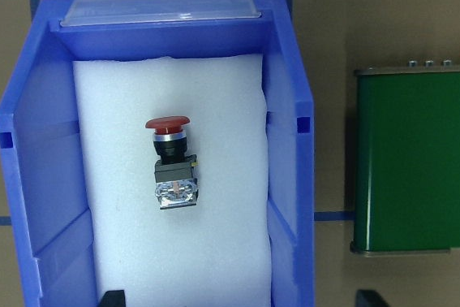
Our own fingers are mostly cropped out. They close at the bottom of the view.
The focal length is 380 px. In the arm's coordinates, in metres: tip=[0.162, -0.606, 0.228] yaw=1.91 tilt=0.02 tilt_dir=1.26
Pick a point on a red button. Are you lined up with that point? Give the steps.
Red button: pixel (169, 124)
Going straight down, the gripper lands at: (226, 197)
Error right in the picture ≈ -0.047 m
Error up in the picture ≈ 0.069 m
Picture right, in the arm's axes = (cos(yaw), sin(yaw)) = (cos(1.91), sin(1.91)) = (-0.333, 0.943)
Picture up, in the arm's axes = (-sin(yaw), cos(yaw)) = (-0.943, -0.333)
Move = error right × picture right + error up × picture up = -0.047 × (-0.333, 0.943) + 0.069 × (-0.943, -0.333) = (-0.049, -0.067) m
Goal = tip + move = (0.162, -0.606) + (-0.049, -0.067) = (0.113, -0.673) m
Distance to move = √((-0.049)² + (-0.067)²) = 0.083 m
Lined up (within 0.02 m)? 0.083 ≥ 0.02, so no
